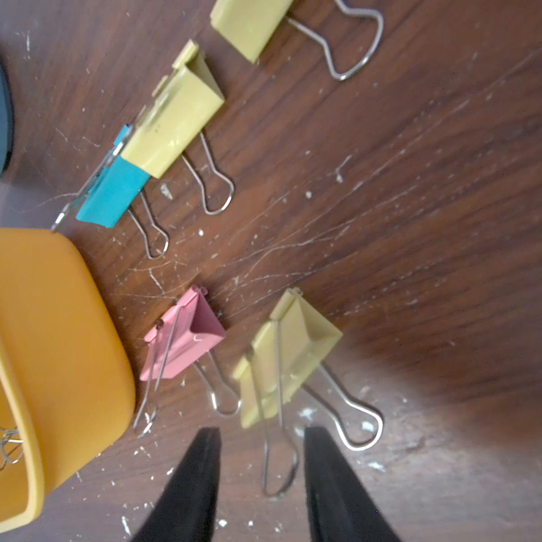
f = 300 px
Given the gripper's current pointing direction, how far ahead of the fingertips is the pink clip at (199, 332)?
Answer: 5.3 cm
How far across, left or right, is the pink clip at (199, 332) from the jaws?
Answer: 2.4 cm left
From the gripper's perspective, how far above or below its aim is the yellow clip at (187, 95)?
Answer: 9.3 cm up
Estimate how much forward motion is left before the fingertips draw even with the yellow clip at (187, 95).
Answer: 7.8 cm
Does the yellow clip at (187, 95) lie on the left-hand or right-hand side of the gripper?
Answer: Left
